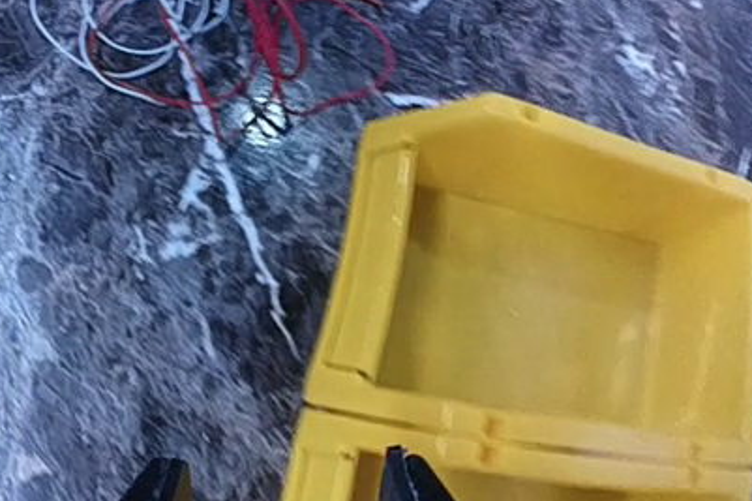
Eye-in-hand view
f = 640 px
With respect to the gripper tips, the lateral displacement of the yellow bin located at (552, 284) is 5.0 in to the right.
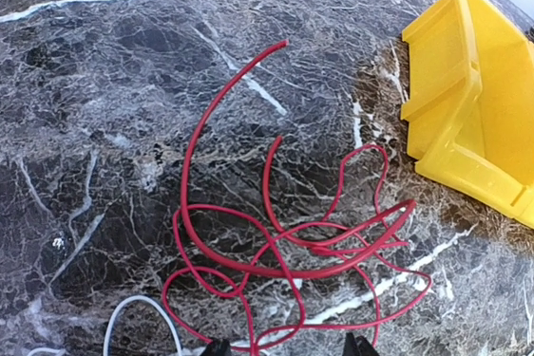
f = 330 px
With respect to the gripper tips, the lateral displacement of the yellow bin located at (488, 103) is 8.1 in to the right.
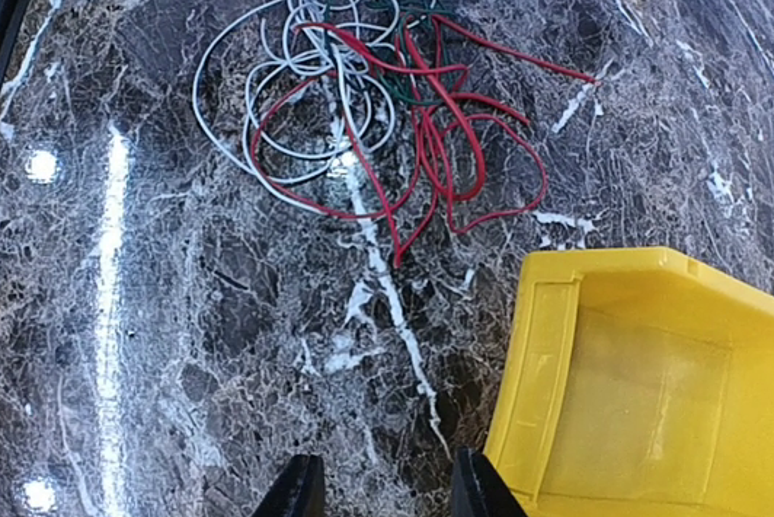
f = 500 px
With respect to the gripper tips, the lateral displacement of the yellow bin located at (659, 424) is 6.0 in to the right.
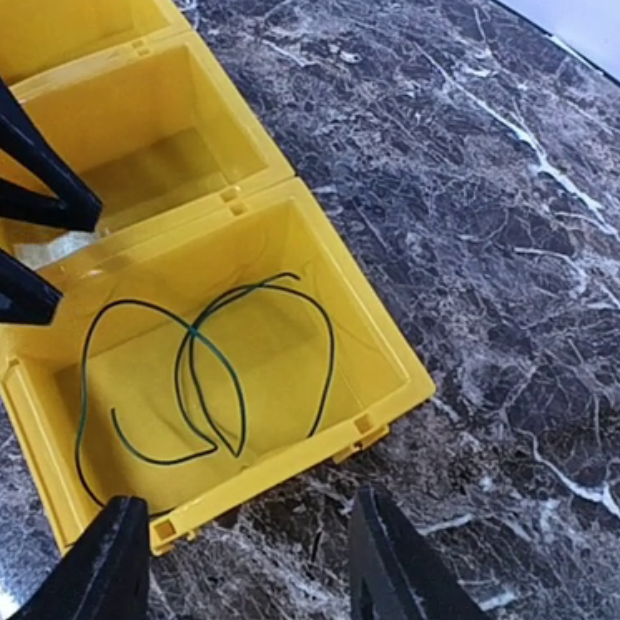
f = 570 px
With respect to the gripper tips, the lateral displacement of the yellow bin located at (208, 213) is 0.7 in to the left.
